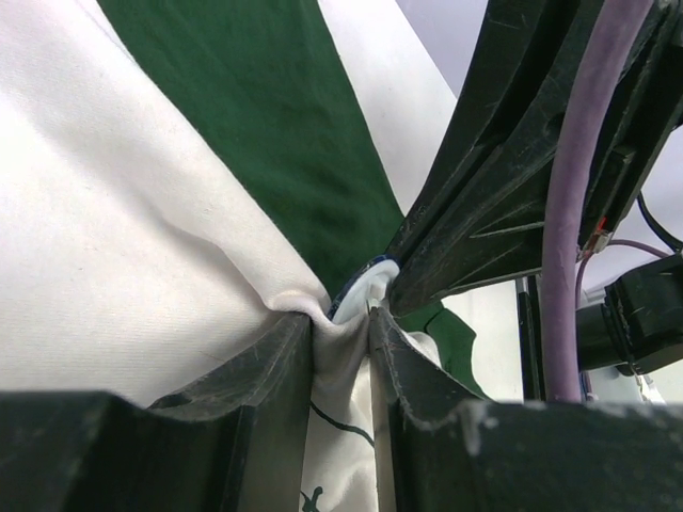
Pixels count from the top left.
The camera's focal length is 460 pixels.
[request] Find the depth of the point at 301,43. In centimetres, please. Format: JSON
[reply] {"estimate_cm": 28.5}
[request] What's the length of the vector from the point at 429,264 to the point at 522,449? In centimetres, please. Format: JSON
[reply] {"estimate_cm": 12.8}
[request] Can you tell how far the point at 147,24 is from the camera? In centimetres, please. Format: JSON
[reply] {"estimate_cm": 18.6}
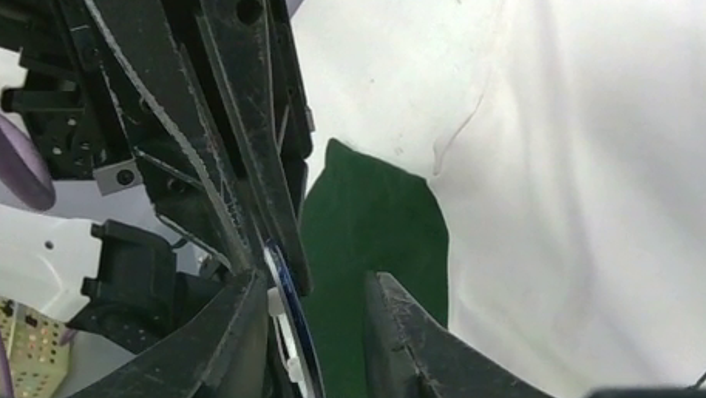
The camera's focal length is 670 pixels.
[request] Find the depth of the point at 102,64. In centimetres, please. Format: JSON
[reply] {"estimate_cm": 20.6}
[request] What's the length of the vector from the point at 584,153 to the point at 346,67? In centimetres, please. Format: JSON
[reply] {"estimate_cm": 27.8}
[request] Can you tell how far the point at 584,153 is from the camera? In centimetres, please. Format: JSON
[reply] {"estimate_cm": 36.4}
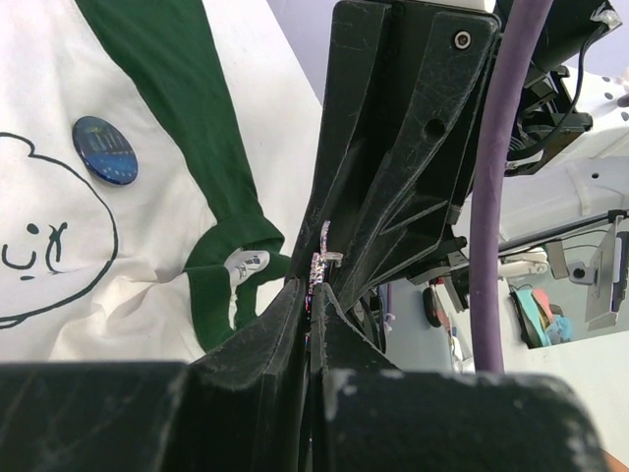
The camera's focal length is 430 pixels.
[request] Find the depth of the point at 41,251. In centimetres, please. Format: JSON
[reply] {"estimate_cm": 20.1}
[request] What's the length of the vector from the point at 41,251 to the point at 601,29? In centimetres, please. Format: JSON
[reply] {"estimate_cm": 29.5}
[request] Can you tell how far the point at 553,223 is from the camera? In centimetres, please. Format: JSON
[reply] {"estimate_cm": 46.7}
